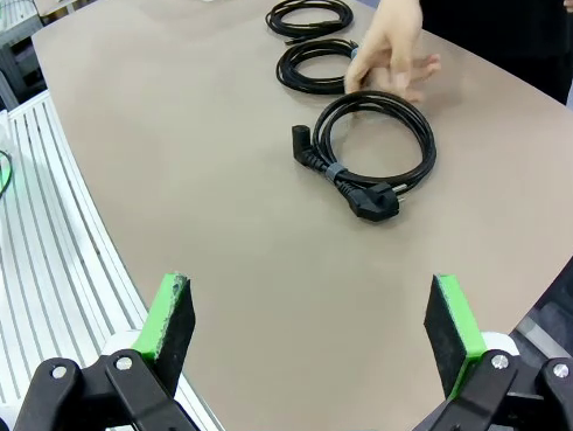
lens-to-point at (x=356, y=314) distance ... 0.359 m
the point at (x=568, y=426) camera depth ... 0.068 m
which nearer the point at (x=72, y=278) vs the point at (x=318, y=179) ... The point at (x=318, y=179)
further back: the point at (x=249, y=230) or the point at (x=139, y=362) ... The point at (x=249, y=230)
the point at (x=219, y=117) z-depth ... 0.556 m
